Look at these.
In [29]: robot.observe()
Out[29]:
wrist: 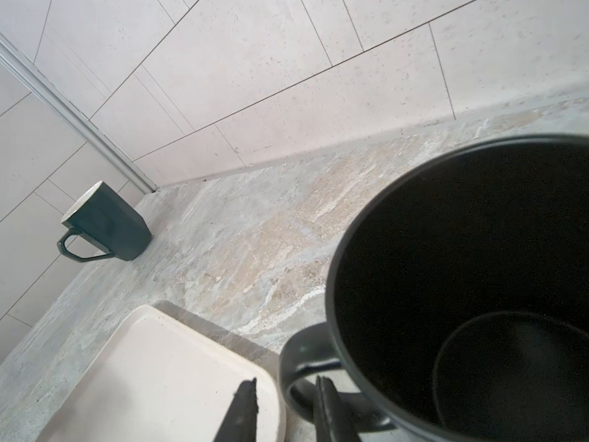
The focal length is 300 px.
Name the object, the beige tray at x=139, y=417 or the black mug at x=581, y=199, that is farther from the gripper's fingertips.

The beige tray

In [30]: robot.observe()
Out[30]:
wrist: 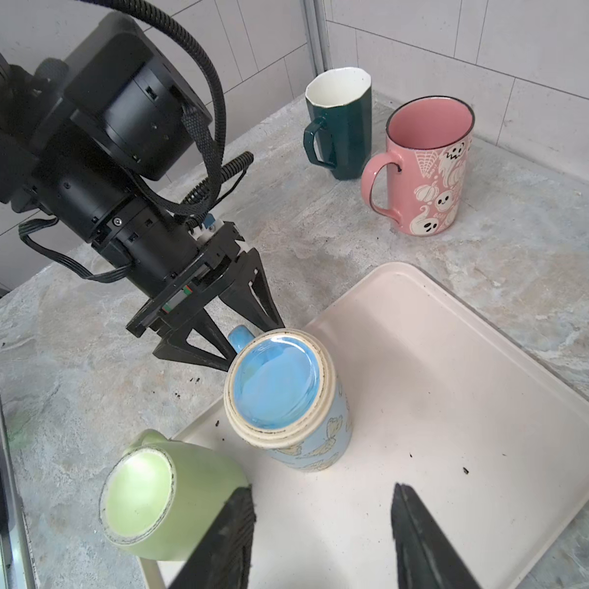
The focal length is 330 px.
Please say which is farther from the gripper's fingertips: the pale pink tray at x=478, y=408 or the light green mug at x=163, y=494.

The pale pink tray

